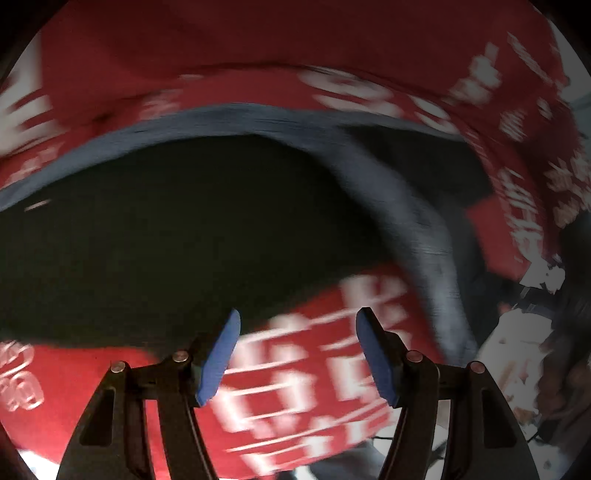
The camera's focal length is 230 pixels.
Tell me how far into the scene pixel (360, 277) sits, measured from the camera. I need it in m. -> roughly 0.191 meters
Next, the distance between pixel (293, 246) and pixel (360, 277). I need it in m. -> roughly 0.065 meters
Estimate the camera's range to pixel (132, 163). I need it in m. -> roughly 0.149 meters
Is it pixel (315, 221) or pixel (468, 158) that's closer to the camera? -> pixel (315, 221)
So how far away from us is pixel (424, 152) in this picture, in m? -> roughly 0.259 meters
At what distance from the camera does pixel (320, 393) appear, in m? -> roughly 0.166 meters
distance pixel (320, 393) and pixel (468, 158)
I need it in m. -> roughly 0.448 meters
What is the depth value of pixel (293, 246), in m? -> roughly 0.177 meters
